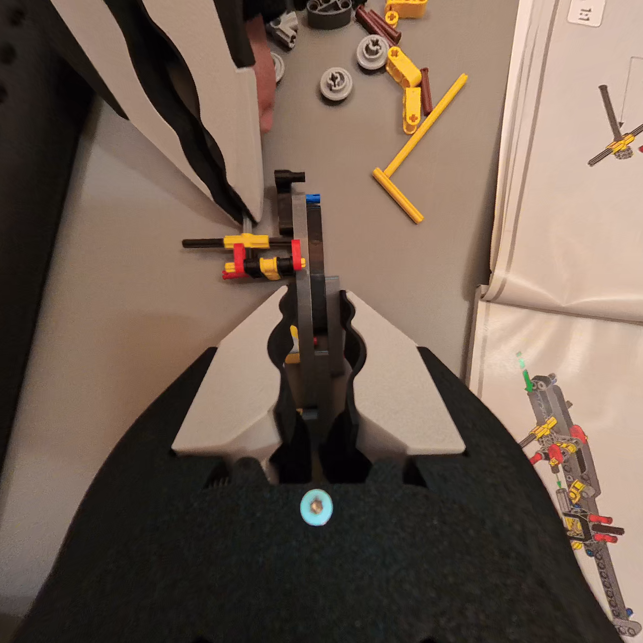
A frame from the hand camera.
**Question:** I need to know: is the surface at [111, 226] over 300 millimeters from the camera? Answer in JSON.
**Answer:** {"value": false}

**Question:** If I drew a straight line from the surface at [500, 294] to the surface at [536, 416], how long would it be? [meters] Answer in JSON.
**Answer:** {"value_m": 0.068}

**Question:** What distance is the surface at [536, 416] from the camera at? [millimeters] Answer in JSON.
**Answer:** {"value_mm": 144}

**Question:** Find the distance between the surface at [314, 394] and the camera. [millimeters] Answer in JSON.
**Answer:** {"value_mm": 147}

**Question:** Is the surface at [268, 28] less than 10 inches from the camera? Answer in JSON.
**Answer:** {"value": true}

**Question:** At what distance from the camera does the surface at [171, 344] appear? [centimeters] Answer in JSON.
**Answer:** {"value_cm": 15.8}

